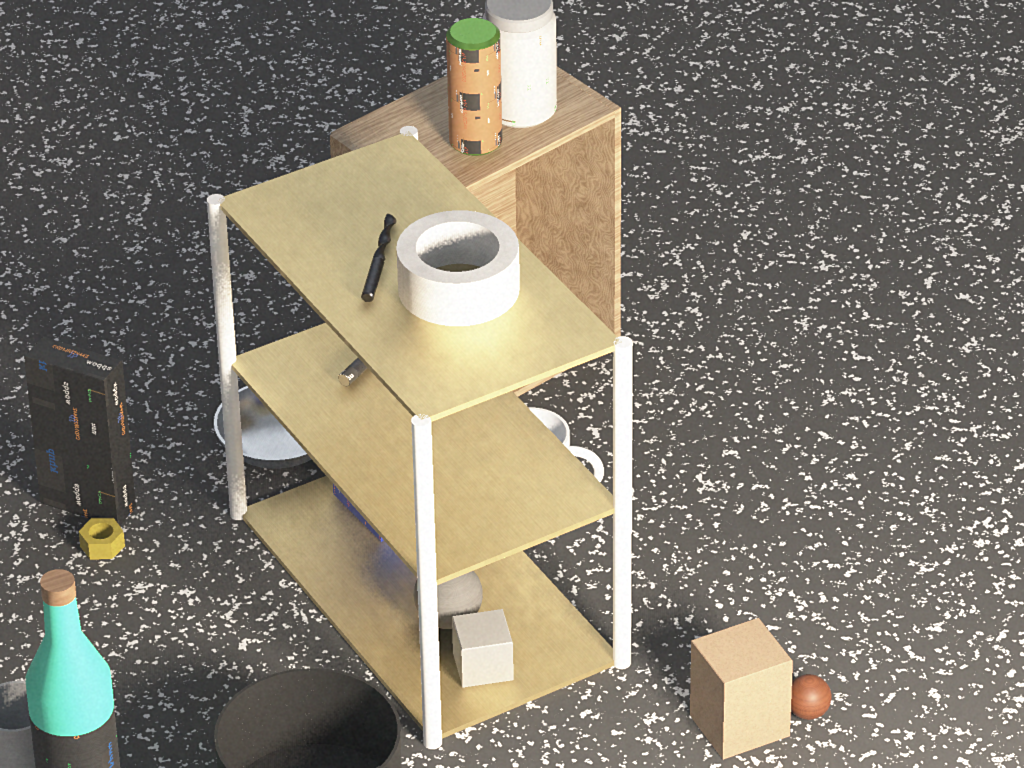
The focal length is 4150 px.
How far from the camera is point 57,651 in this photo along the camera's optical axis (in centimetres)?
365.3

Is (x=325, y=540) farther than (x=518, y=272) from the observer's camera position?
Yes

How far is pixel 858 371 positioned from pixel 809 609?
1.234ft

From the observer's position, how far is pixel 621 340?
3731 millimetres

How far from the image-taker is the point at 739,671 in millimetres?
3820

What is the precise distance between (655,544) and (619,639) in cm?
18.8

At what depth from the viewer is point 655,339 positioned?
4364mm

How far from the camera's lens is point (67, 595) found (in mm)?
3619

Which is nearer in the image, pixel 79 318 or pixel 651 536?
pixel 651 536

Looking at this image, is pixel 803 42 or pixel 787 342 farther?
pixel 803 42

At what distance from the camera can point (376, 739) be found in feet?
12.63

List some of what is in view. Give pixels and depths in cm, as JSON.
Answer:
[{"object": "bottle", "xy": [69, 688], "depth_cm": 366.2}]

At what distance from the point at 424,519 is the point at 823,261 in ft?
2.95

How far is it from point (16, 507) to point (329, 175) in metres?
0.51

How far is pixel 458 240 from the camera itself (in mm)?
3807

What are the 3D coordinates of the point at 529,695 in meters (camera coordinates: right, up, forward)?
(0.017, -0.295, 3.931)

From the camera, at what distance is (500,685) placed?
3943mm

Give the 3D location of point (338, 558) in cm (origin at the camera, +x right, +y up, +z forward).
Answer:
(-17.1, -17.2, 408.9)
